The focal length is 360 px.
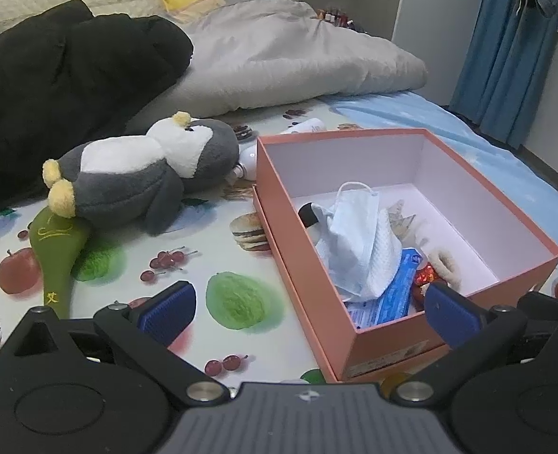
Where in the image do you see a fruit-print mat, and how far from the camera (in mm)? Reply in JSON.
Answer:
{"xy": [198, 265], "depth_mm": 472}

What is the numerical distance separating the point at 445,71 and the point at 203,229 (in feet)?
7.378

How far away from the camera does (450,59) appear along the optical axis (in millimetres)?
2020

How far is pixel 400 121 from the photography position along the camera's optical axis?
2.793 ft

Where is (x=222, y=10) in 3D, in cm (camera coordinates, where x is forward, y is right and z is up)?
(124.7, -24.7, 86.8)

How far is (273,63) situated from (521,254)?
2.142 ft

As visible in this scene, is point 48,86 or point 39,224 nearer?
point 39,224

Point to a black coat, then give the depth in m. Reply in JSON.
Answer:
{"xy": [36, 94], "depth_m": 0.508}

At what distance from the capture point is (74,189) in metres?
0.422

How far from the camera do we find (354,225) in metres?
0.402

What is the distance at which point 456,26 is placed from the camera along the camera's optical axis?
72.48 inches

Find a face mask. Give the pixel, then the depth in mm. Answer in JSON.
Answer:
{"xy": [360, 237], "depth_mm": 388}

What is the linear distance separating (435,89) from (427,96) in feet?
0.245

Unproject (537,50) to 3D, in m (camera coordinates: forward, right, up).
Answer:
(1.559, 1.570, 1.066)

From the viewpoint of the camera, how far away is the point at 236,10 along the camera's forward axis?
4.077 ft

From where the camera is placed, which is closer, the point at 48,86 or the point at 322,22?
the point at 48,86

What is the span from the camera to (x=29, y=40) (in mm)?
533

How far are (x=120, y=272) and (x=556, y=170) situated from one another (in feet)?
8.185

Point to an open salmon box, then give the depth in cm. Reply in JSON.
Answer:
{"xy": [469, 184], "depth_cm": 49.6}

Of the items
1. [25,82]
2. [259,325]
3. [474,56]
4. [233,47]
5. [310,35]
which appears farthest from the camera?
[474,56]

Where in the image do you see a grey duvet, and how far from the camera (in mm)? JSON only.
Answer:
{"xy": [293, 65], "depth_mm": 784}

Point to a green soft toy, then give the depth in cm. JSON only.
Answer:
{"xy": [57, 251], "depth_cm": 40.5}

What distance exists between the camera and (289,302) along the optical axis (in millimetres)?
438
